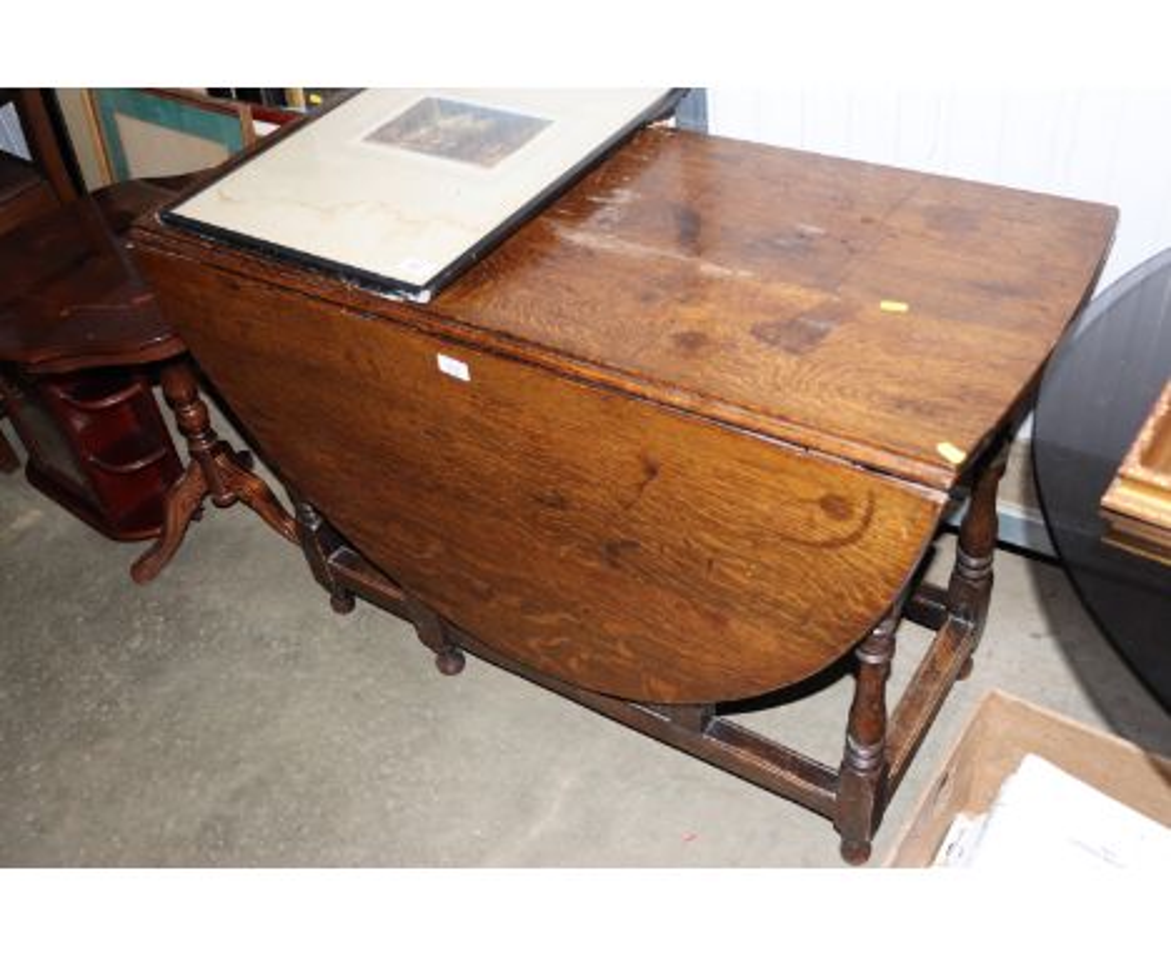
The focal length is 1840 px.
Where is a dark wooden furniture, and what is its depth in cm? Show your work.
Position in the image: (666, 436)
Edge pixels: (231, 406), (1004, 436)
Apparent size = sqrt((1004 - 231)^2 + (436 - 406)^2) = 774 px
Actual size ≈ 107.1 cm
Distance from the camera = focal length * actual size / apparent size = 1840 * 107.1 / 774 = 254.6 cm
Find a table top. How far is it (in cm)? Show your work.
Position in the image: (784, 294)
Edge pixels: (153, 226), (1077, 309)
Apparent size = sqrt((1077 - 153)^2 + (309 - 226)^2) = 928 px
Actual size ≈ 125.1 cm
Distance from the camera = focal length * actual size / apparent size = 1840 * 125.1 / 928 = 248.0 cm
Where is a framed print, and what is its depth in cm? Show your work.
Position in the image: (414, 176)
Edge pixels: (168, 221), (679, 96)
Apparent size = sqrt((679 - 168)^2 + (221 - 96)^2) = 526 px
Actual size ≈ 77.9 cm
Distance from the camera = focal length * actual size / apparent size = 1840 * 77.9 / 526 = 272.5 cm
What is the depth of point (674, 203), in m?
2.70
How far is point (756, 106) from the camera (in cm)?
308.5
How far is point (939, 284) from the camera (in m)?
2.47
